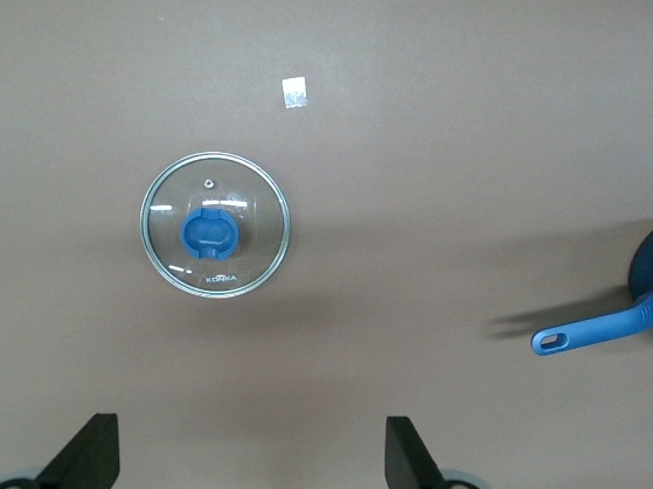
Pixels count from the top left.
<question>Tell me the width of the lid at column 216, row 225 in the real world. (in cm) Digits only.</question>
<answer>17.0</answer>
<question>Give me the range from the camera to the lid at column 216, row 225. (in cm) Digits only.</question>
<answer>47.5</answer>
